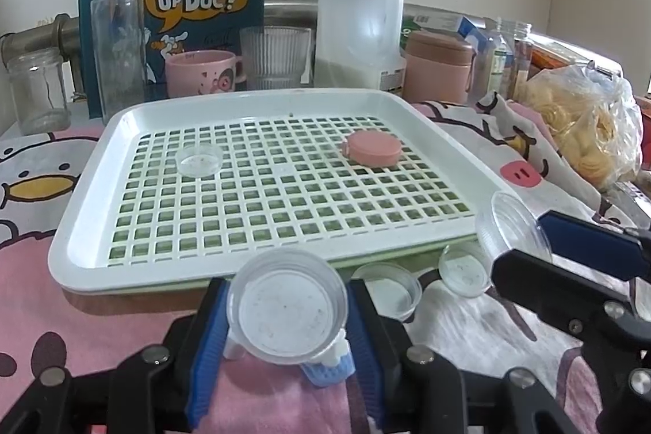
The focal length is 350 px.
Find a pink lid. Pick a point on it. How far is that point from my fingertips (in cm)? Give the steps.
Where the fingertips would meet: pixel (287, 287), depth ≈ 13.1 cm
Pink lid: pixel (371, 149), depth ≈ 29.6 cm
Ahead = object depth − fingertip depth = 29.6 − 13.1 = 16.5 cm
Right of the fingertips ≈ 7.2 cm
Down from the fingertips ≈ -7.5 cm
Distance = √(ahead² + right² + down²) = √(16.5² + 7.2² + (-7.5)²) = 19.5 cm
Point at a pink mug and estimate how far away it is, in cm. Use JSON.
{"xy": [202, 72], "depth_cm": 37.3}
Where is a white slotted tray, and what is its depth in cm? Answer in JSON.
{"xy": [130, 274], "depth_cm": 15.9}
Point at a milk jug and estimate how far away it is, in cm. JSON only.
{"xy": [363, 19], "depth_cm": 39.6}
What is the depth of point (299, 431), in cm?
12.9
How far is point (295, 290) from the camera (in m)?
0.125
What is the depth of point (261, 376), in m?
0.153
